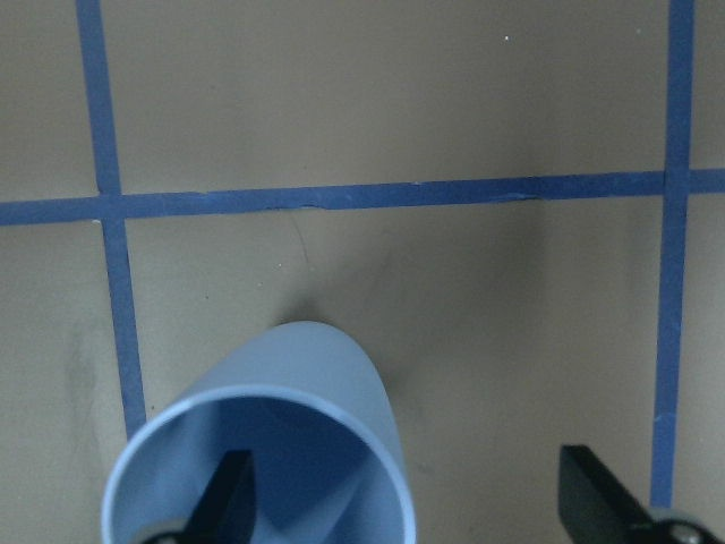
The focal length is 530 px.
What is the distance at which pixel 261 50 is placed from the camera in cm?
21.1

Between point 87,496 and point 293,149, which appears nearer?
point 293,149

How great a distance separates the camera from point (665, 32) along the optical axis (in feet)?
0.675

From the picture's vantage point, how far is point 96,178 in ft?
0.723

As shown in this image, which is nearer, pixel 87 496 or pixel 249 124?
pixel 249 124

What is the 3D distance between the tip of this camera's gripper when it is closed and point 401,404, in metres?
0.073

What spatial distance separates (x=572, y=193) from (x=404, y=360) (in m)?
0.099

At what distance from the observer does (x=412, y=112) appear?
213 mm

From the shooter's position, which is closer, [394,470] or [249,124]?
[394,470]

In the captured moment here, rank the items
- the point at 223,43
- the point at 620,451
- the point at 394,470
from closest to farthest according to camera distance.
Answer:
the point at 394,470 → the point at 223,43 → the point at 620,451

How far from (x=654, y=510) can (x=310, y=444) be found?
159mm

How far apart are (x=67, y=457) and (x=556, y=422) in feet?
0.733

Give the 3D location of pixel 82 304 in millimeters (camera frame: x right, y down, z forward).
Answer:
(-123, 14, 230)

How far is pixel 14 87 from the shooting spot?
0.215 m

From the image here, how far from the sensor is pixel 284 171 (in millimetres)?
218

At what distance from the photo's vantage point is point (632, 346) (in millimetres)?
227

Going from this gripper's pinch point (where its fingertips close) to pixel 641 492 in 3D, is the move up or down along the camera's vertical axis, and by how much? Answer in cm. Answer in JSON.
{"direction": "down", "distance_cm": 4.3}

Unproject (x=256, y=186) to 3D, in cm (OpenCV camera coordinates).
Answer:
(-4.5, -3.6, 21.9)

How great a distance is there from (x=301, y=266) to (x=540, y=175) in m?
0.106

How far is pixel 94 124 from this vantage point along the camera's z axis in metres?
0.217

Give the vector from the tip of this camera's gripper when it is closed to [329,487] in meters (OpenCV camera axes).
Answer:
(-0.026, 0.026, 0.044)

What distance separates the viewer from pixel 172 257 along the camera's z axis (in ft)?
0.739

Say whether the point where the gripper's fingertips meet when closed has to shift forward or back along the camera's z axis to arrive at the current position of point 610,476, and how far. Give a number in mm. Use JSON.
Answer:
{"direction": "back", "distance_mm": 34}

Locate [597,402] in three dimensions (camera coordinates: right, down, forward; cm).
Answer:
(10.2, 5.8, 23.2)

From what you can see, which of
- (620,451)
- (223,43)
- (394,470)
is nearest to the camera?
(394,470)

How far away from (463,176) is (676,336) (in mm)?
115

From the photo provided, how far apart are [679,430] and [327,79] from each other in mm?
215
